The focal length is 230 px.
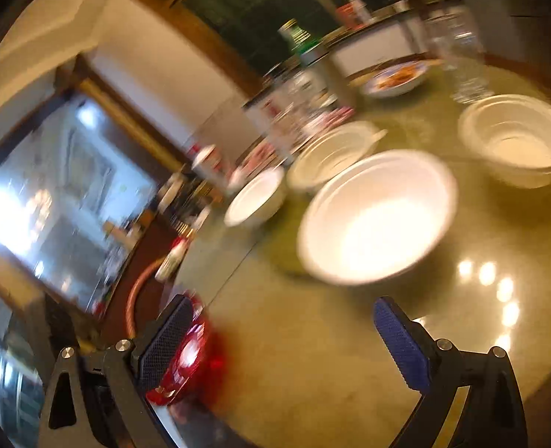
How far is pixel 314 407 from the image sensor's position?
0.18 meters

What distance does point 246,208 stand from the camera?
18.25 inches

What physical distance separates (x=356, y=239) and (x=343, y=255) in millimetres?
27

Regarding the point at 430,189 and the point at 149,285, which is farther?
the point at 149,285

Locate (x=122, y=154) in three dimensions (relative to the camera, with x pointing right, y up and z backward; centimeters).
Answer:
(-131.0, 60.5, -156.5)

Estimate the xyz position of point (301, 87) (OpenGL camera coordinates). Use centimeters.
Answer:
(7.4, 41.0, -59.3)

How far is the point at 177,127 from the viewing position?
187.5 centimetres

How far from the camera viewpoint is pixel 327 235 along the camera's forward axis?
0.790 feet

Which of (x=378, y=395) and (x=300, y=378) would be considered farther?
(x=300, y=378)

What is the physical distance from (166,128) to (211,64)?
2.607 feet

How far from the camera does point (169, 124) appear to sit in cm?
186.1

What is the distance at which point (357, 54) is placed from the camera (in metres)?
1.19

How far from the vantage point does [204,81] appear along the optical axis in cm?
152.3

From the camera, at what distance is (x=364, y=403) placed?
153mm

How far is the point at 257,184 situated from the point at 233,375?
14.21 inches

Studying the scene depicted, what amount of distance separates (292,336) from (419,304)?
15.9 centimetres

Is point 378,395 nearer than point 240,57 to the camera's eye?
Yes
